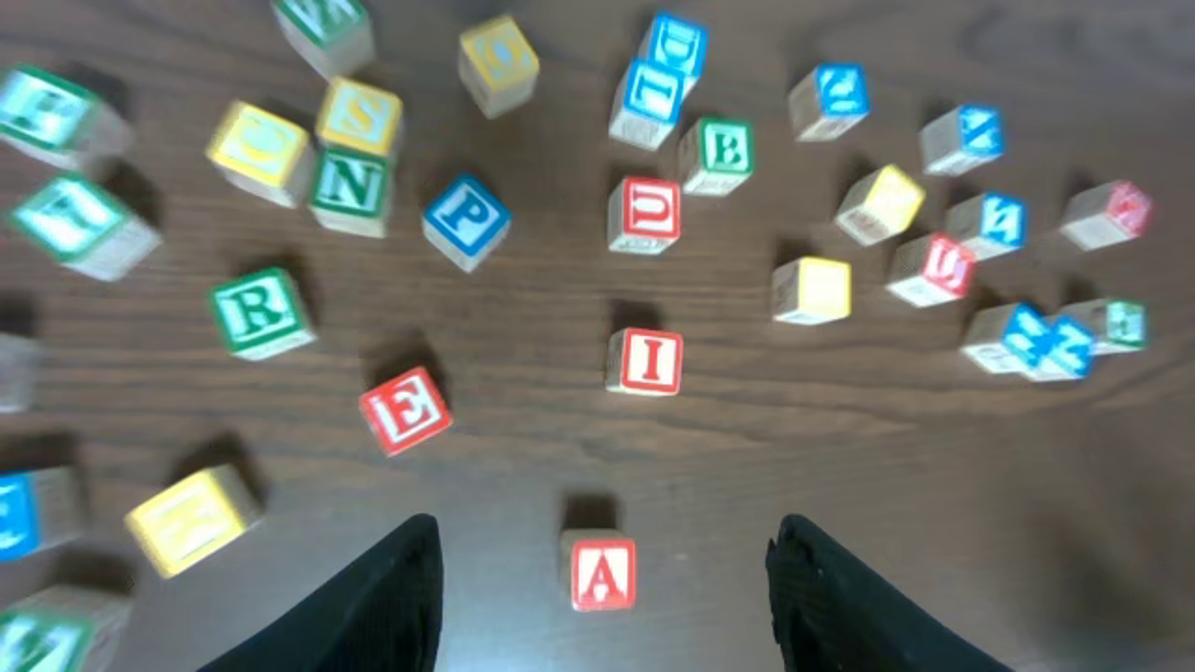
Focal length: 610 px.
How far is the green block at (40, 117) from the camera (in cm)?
25.4
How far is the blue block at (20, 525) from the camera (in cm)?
22.3
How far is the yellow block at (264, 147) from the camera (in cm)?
24.5
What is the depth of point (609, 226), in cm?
32.3
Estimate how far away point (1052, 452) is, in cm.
38.9
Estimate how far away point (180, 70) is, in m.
0.284
